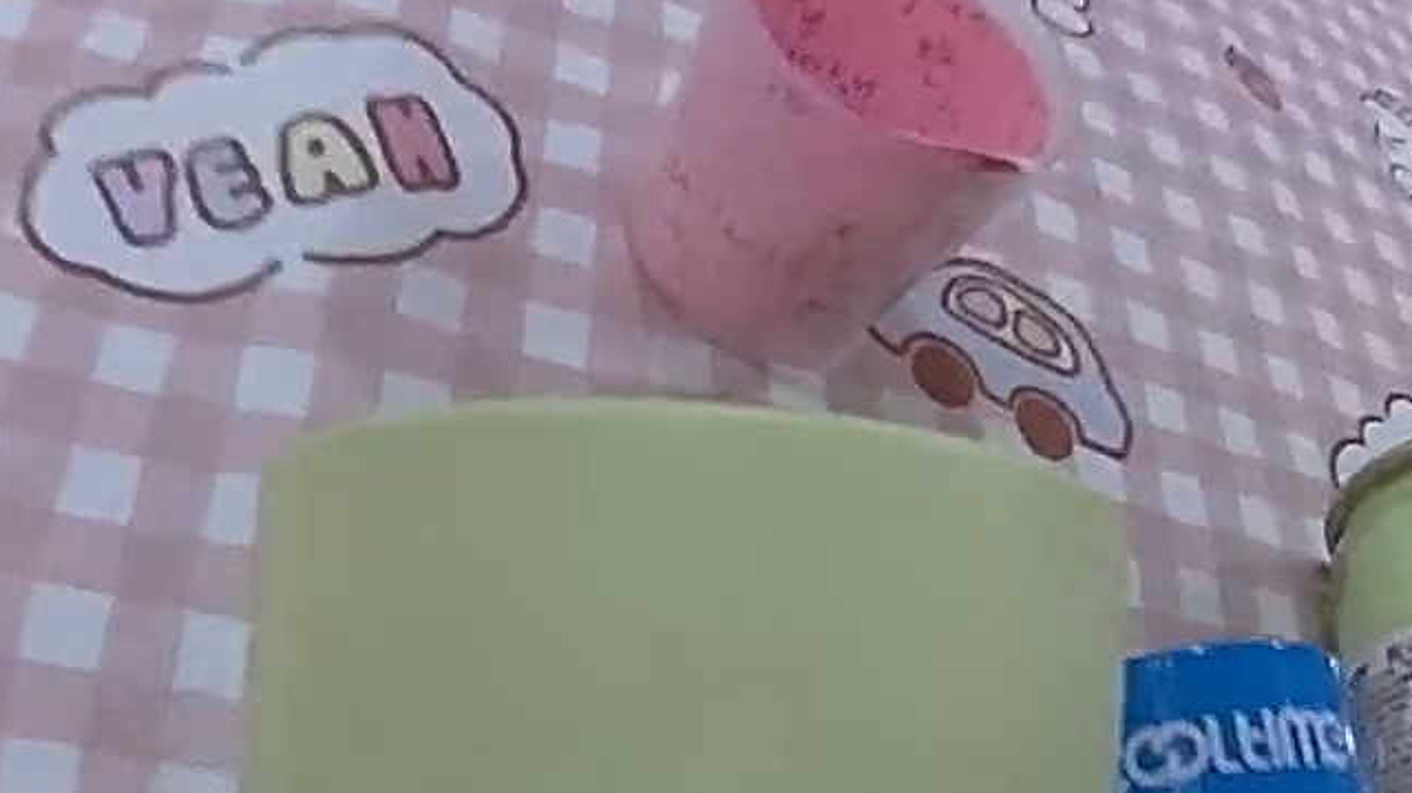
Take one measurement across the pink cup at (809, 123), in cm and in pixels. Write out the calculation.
Physical span ≈ 5.6 cm
Opposite edges: (697, 39), (965, 242)
Span in the image = sqrt((965 - 697)^2 + (242 - 39)^2) = 336 px
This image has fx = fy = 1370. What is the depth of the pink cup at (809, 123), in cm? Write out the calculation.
Distance from the camera = focal length * physical span / span in the image = 1370 * 5.6 / 336 = 22.8 cm
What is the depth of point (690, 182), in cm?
23.4
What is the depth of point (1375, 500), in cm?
26.5
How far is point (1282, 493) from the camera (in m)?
0.306
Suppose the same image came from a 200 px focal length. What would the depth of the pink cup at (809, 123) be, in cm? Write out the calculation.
Distance from the camera = focal length * physical span / span in the image = 200 * 5.6 / 336 = 3.3 cm
